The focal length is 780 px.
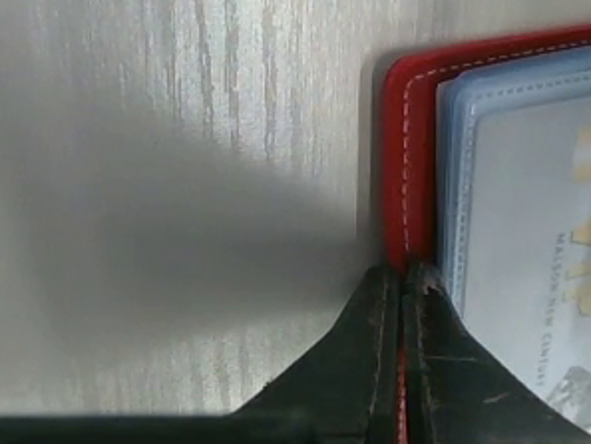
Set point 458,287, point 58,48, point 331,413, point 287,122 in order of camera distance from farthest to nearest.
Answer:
point 458,287 → point 287,122 → point 58,48 → point 331,413

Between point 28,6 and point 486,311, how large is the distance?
0.10m

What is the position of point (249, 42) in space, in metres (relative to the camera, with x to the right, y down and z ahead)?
(-0.007, -0.027, 0.116)

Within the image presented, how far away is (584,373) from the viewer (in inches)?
6.68

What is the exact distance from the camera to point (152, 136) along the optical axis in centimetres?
11.5

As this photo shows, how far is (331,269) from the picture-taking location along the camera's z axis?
14.2 centimetres

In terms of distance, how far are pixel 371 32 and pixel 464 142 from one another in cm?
2.5

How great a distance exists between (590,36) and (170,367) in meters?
0.10

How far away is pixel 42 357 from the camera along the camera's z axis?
12.2 cm

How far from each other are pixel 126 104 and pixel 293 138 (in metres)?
0.03

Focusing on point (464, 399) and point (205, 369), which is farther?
point (205, 369)

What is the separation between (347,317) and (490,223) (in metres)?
0.04

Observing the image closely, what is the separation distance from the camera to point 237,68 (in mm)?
117

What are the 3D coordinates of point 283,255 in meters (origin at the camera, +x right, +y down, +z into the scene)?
(-0.002, 0.006, 0.136)

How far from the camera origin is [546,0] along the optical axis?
140 mm

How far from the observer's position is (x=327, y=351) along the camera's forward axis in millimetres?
100

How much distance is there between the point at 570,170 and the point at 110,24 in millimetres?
86

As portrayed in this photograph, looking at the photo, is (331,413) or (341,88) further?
(341,88)

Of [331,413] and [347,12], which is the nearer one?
[331,413]

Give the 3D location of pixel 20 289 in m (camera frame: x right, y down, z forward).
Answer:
(-0.038, 0.009, 0.116)

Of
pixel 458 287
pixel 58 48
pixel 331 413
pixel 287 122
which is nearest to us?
pixel 331 413

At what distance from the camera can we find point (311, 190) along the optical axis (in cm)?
13.3

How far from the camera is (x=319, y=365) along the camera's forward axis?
0.10m
